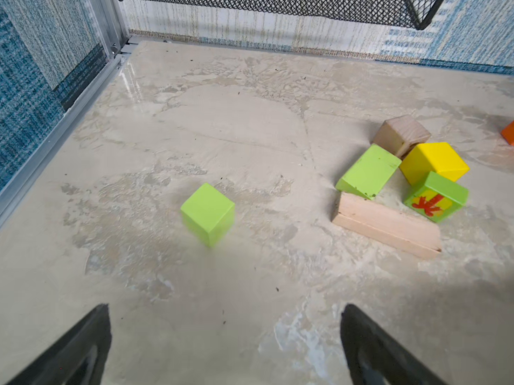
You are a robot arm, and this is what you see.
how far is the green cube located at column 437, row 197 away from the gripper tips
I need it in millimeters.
Approximately 194 mm.
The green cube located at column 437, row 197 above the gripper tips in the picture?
Yes.
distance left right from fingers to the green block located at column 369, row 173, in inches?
That's 5.0 in right.
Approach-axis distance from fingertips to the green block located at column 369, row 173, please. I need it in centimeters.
12.8 cm.
